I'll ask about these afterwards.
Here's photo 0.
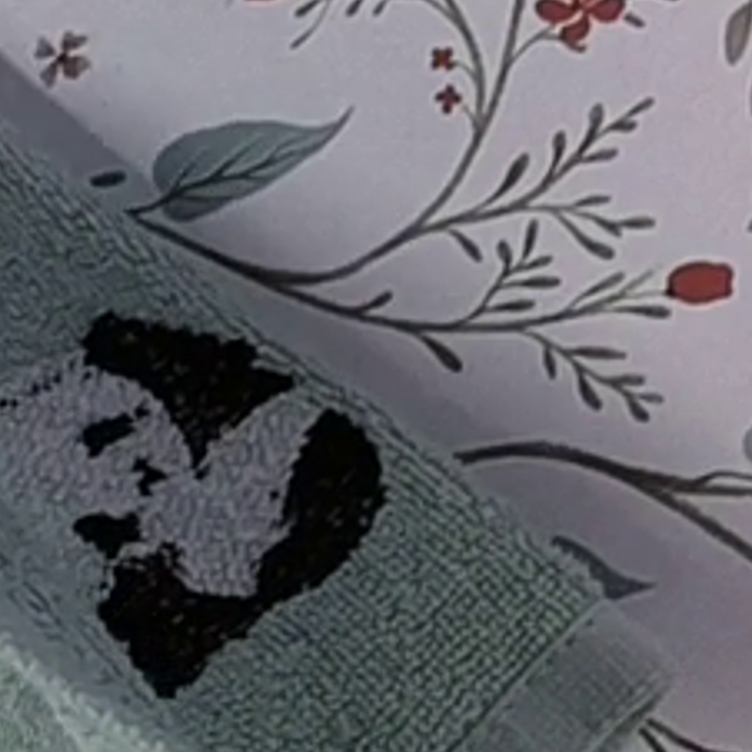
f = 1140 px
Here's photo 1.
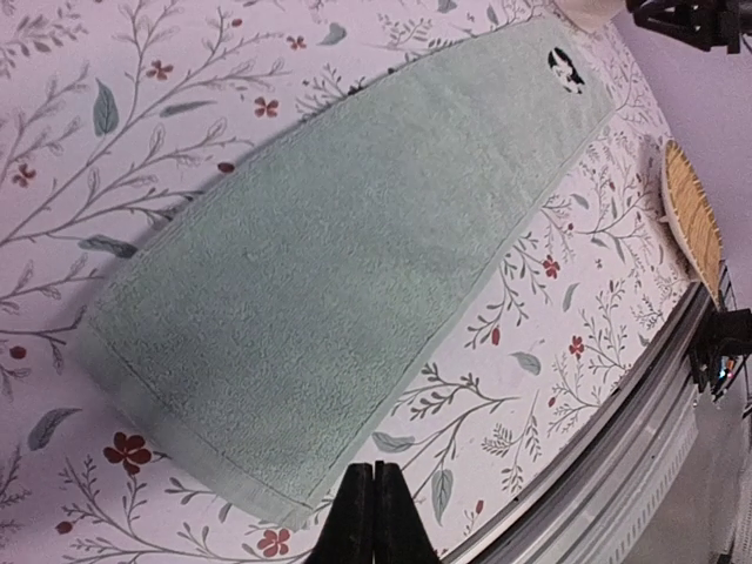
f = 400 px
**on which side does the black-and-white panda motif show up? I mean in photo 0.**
Left

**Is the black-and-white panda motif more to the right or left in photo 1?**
Right

